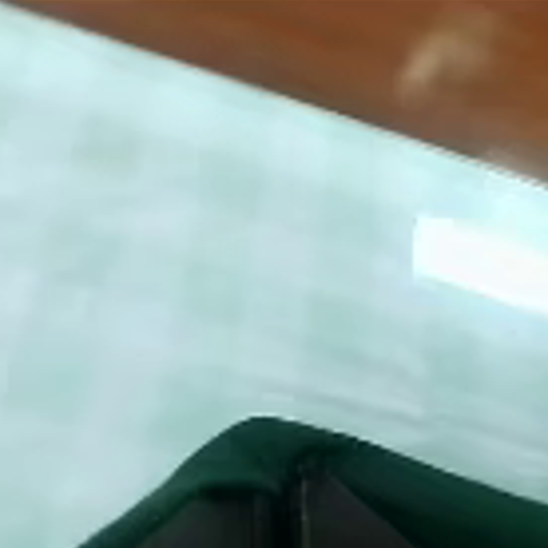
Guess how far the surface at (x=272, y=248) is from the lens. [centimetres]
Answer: approx. 56.8 cm
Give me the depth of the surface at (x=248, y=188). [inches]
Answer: approx. 22.9 in
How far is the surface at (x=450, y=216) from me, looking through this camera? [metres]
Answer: approx. 0.618 m
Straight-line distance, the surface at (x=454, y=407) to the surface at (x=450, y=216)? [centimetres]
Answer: approx. 13.3 cm
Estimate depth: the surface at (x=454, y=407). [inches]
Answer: approx. 21.8 in
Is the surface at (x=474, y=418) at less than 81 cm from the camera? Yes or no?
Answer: yes
